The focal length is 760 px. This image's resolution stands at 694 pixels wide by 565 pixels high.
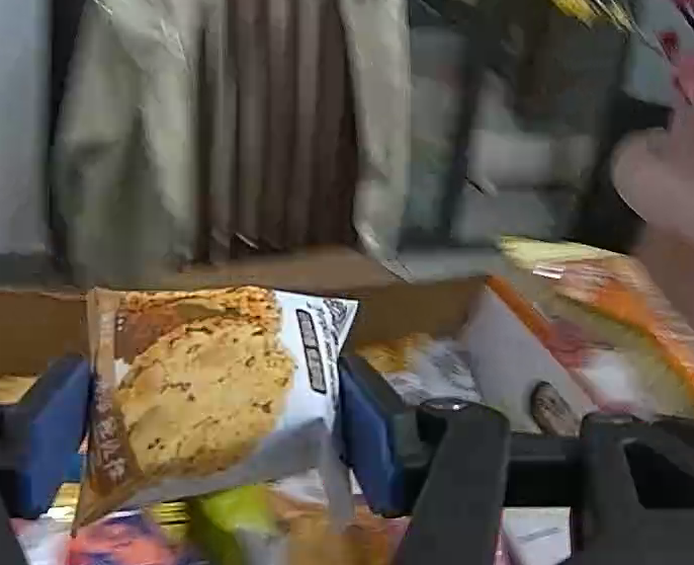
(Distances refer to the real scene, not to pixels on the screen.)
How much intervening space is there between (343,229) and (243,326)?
45.92 inches

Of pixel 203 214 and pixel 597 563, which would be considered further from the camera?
pixel 203 214

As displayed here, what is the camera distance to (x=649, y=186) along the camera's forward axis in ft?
1.407

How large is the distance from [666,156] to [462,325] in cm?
16.5

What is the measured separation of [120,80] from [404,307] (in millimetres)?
702

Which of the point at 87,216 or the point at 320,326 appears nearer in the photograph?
the point at 320,326

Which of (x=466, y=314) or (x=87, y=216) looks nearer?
(x=466, y=314)

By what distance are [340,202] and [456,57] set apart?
3.294ft

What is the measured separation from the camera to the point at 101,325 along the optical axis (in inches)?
5.39

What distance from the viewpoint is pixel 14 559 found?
6.4 centimetres

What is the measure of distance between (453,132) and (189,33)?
4.076 feet

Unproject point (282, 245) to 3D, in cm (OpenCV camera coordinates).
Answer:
(-10.7, -6.2, 126.1)

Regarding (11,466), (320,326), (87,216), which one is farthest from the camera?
(87,216)

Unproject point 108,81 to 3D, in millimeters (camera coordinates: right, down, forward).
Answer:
(-329, -278, 989)

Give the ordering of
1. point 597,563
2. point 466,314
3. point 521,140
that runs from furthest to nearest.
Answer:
1. point 521,140
2. point 466,314
3. point 597,563

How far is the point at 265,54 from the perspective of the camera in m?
1.108

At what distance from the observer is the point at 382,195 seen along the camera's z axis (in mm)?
1291

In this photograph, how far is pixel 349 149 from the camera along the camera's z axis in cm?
124.1

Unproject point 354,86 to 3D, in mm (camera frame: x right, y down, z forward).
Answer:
(16, -313, 1192)

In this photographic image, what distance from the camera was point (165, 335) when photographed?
0.446 ft

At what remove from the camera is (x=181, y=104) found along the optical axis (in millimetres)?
1024

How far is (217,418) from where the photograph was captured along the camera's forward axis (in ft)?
0.427

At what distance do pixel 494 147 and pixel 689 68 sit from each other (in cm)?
240.6
